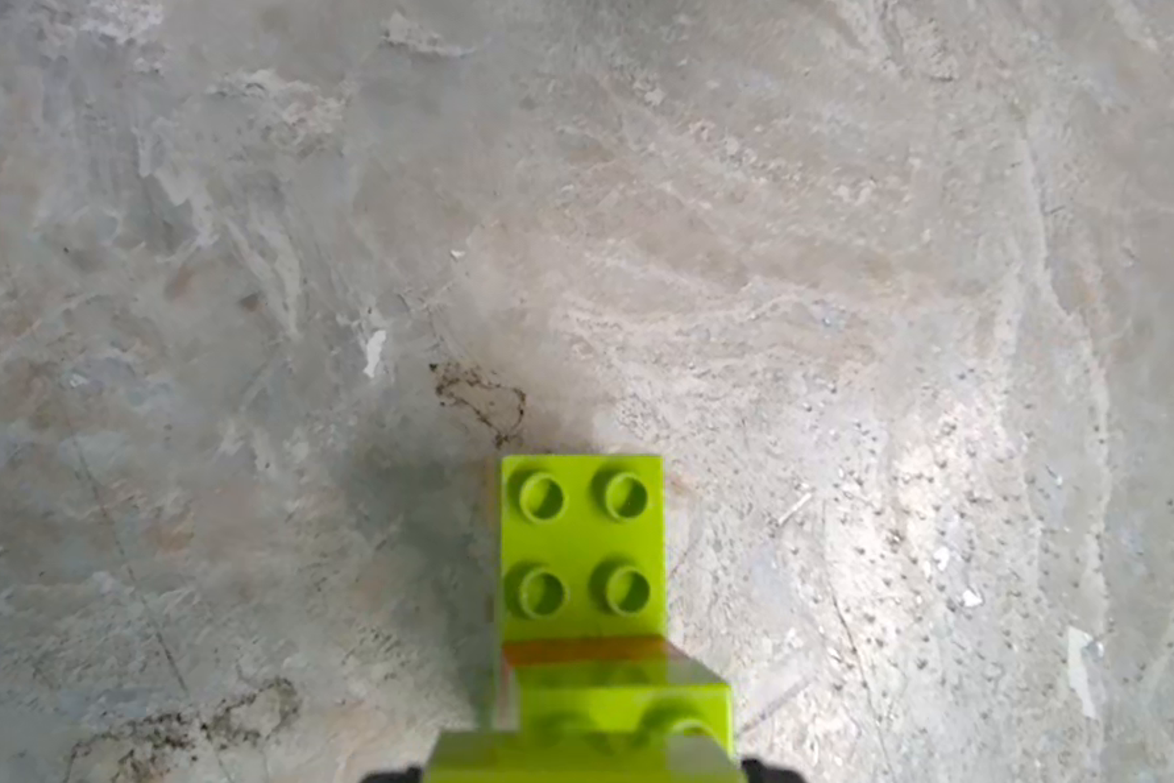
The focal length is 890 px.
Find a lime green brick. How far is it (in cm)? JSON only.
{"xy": [584, 522], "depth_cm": 18.4}
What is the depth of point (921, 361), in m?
0.247
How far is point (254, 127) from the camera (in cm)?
23.0
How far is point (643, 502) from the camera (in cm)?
18.3
